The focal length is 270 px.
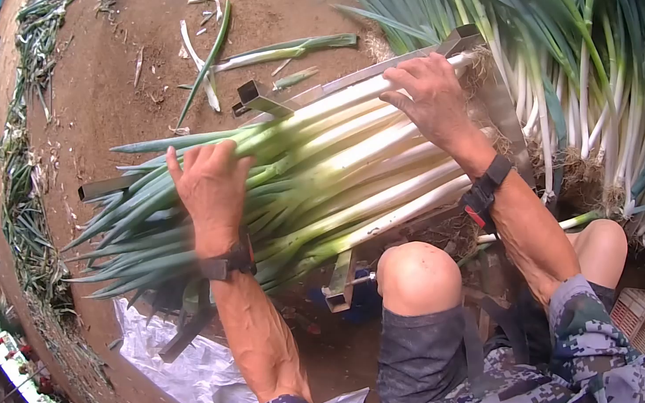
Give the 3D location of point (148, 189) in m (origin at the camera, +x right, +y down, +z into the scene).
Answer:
(-0.303, -0.021, 0.402)

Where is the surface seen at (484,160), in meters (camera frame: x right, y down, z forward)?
(0.195, -0.050, 0.280)

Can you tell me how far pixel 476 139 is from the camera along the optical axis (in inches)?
11.19

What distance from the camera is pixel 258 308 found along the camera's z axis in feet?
0.957

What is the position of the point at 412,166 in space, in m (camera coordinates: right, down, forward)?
(0.162, -0.062, 0.465)

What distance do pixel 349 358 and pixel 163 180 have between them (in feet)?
2.638

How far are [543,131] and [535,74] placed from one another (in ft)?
0.445

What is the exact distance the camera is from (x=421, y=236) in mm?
706

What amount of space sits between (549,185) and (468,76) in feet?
1.230

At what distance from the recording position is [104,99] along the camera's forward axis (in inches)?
30.40

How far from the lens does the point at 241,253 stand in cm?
29.9

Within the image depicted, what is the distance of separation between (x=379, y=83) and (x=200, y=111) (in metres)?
0.582

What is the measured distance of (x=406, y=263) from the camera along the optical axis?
0.985 feet

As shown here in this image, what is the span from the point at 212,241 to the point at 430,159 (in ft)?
1.270

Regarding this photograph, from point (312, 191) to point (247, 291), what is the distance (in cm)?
19.1

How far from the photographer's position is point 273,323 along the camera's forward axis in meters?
0.295

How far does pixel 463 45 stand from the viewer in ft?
1.145

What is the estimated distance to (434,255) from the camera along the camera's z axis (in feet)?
0.971
